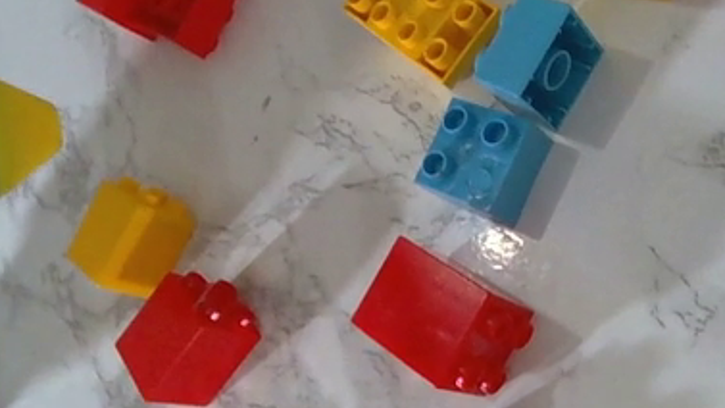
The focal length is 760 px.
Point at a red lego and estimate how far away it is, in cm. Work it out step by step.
Pixel: (425, 310)
Opposite edges: (371, 283), (506, 361)
Apparent size = √((506 - 371)² + (361 - 283)²) = 156 px
Actual size ≈ 4.8 cm
Depth = focal length × actual size / apparent size = 760 × 4.8 / 156 = 23.4 cm
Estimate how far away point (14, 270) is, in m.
0.41
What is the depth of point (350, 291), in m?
0.28
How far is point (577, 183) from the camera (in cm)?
24.1
